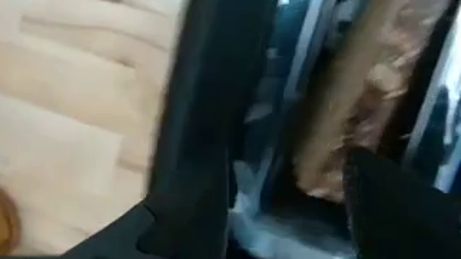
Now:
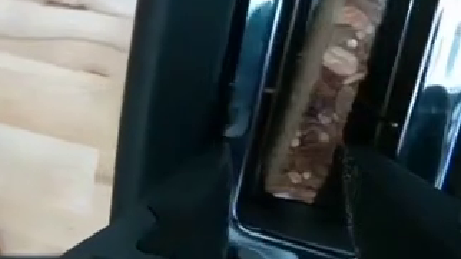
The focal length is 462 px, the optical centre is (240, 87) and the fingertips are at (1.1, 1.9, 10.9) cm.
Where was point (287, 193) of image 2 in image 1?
[320, 193]
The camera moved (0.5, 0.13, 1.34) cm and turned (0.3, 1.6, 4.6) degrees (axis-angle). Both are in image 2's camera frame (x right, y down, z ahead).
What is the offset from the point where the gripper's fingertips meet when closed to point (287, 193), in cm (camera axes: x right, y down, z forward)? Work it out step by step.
Match in image 1: (320, 193)
Lens distortion: too large to triangulate
Estimated depth ≈ 12.8 cm
Right of the camera = (x − centre x) × depth / focal length = (287 − 240) × 12.8 / 462 = 1.3 cm
Down from the camera = (y − centre y) × depth / focal length = (193 − 87) × 12.8 / 462 = 2.9 cm
From the fingertips = (right, down, depth) − fingertips = (1.3, 2.9, 12.8) − (1.1, 1.9, 10.9) = (0.2, 1.0, 1.9) cm
Would closing now pinch that exact spot? maybe
